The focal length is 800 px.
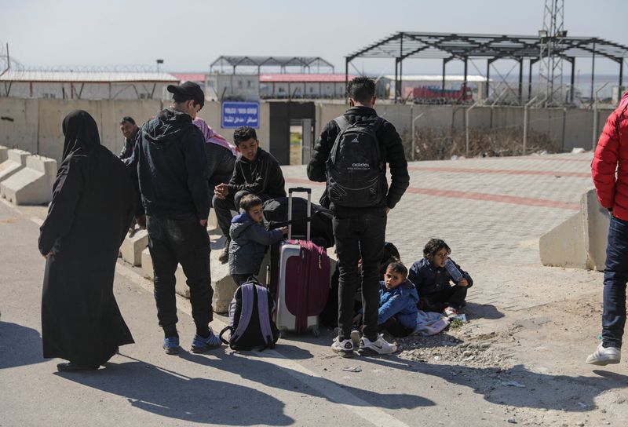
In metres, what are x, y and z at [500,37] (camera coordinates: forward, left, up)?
(37.25, -8.72, 8.24)

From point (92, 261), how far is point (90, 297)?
24 centimetres

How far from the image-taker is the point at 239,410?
4.75m

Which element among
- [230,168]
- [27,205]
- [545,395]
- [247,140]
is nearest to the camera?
[545,395]

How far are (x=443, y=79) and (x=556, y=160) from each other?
2225 centimetres

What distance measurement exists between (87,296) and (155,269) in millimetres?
646

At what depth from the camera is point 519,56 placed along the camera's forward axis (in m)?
44.0

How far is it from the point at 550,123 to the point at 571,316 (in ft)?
91.9

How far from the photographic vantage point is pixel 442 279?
6695mm

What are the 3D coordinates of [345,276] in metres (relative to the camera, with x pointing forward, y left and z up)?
(5.70, -0.22, -0.45)

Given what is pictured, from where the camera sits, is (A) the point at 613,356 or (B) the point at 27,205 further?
(B) the point at 27,205

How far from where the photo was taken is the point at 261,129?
3581 cm

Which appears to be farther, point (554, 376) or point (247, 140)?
point (247, 140)

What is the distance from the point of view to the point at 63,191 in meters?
5.35

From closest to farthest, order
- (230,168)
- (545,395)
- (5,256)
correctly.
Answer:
(545,395) < (230,168) < (5,256)

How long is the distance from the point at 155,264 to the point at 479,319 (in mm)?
2598

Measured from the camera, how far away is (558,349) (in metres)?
5.56

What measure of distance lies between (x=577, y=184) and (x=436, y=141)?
49.4 feet

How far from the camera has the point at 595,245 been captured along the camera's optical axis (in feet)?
24.8

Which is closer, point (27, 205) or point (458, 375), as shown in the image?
point (458, 375)

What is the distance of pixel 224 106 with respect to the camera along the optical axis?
3225 cm

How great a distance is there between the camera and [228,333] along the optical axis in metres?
6.57

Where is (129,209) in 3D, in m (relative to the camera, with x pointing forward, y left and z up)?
(5.78, 1.34, 0.03)
